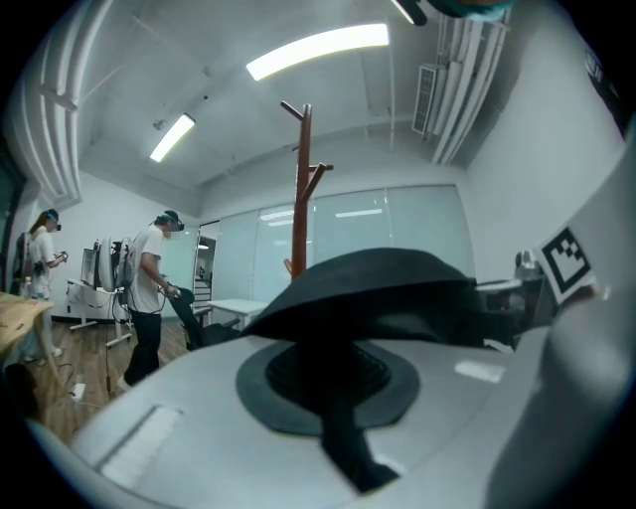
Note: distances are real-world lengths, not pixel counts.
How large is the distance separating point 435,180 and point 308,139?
8.057ft

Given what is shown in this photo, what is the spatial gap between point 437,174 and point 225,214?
411.2 cm

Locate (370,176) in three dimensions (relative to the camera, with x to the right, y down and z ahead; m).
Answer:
(0.803, -1.170, 2.156)

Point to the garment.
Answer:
(368,288)

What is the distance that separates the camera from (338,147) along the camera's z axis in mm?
2424

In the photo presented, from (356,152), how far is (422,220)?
1588 mm

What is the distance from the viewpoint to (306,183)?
1.114 feet

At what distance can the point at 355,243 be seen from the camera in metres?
2.043

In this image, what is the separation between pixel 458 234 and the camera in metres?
1.640

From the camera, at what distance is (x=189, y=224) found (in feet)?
9.960

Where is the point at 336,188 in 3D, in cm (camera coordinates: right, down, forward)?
(27.4, -99.3, 227.9)

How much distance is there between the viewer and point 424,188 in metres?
1.889

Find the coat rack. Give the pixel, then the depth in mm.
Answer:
(302, 189), 332 mm

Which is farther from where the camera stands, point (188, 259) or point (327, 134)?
point (188, 259)

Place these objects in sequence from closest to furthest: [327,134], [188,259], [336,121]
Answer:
1. [336,121]
2. [327,134]
3. [188,259]

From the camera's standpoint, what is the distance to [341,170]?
7.604 ft

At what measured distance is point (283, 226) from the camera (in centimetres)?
241.2

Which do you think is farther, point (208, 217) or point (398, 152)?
point (208, 217)

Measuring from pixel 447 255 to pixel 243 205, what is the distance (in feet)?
11.791
